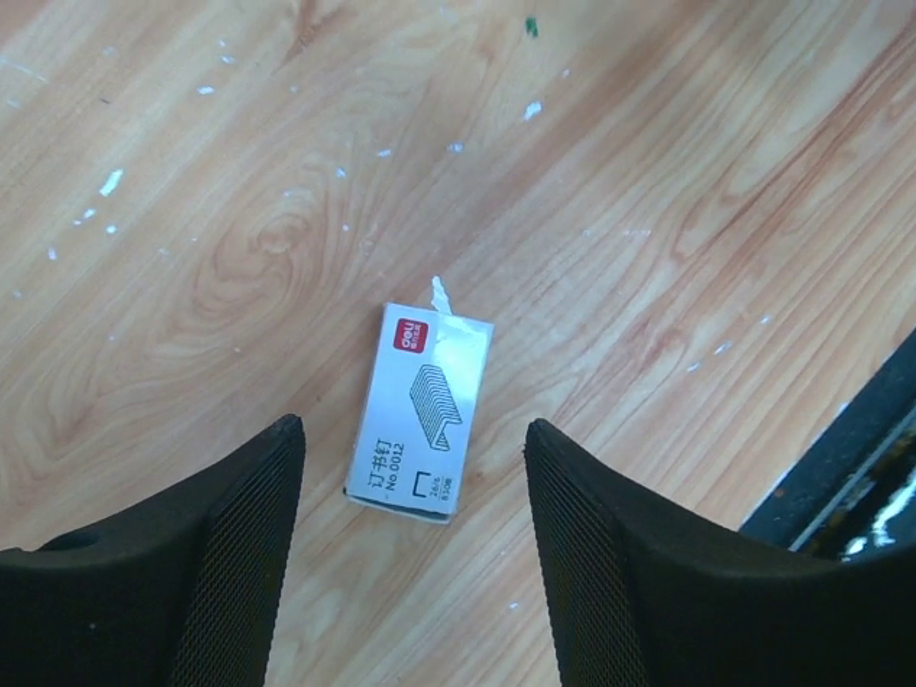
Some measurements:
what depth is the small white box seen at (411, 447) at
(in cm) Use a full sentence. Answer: Seen from the camera, the small white box seen at (411, 447) lies at a depth of 17.0 cm.
